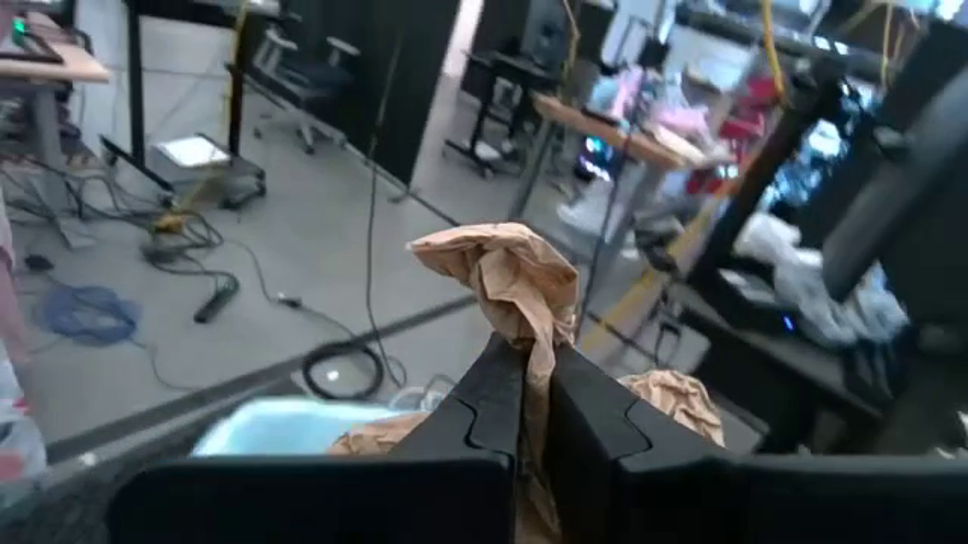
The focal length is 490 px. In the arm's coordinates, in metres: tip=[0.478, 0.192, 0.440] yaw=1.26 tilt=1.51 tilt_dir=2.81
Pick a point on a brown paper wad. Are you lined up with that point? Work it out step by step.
Brown paper wad: at (507, 280)
Going straight down, the gripper lands at: (533, 362)
Offset right in the picture ~ -0.012 m
Offset up in the picture ~ 0.000 m
Picture right, in the arm's axes = (cos(yaw), sin(yaw)) = (cos(1.26), sin(1.26)) = (0.306, 0.952)
Picture up, in the arm's axes = (-sin(yaw), cos(yaw)) = (-0.952, 0.306)
Move = offset right * picture right + offset up * picture up = -0.012 * (0.306, 0.952) + 0.000 * (-0.952, 0.306) = (-0.004, -0.011) m
New position = tip + move = (0.478, 0.192) + (-0.004, -0.011) = (0.474, 0.181) m
Length of the move = sqrt((-0.004)**2 + (-0.011)**2) = 0.012 m
Lined up (within 0.02 m)? 0.012 < 0.02, so yes
